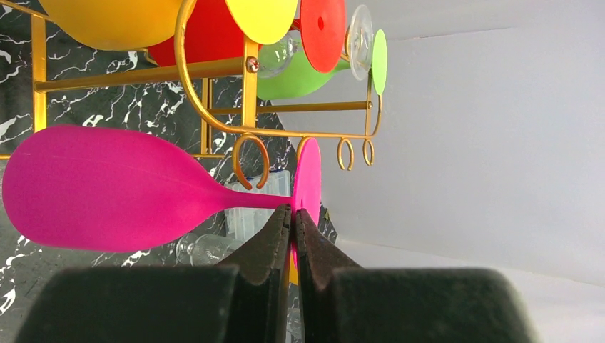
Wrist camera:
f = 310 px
Q1. How far does the camera sit from the surface at x=470, y=187 in centimetres?
A1. approximately 77.1 cm

Q2. How far does the camera sit from the surface at x=510, y=231 in centimetres?
A2. approximately 84.1 cm

Q3. How far does the camera sit from the surface at x=105, y=84 in centimetres?
A3. approximately 25.7 cm

Q4. How far does the camera sit from the surface at x=322, y=38 in centimetres?
A4. approximately 23.7 cm

Q5. How far does the camera sit from the surface at x=449, y=161 in centimetres?
A5. approximately 72.8 cm

Q6. How far does the camera sit from the surface at x=16, y=40 in centimetres?
A6. approximately 33.9 cm

Q7. From where this photo was taken, how far away is the surface at x=145, y=28 in centimetres?
A7. approximately 21.2 cm

Q8. What's the 3D distance the surface at x=510, y=231 to the surface at x=16, y=40 in centimetres?
A8. approximately 107.6 cm

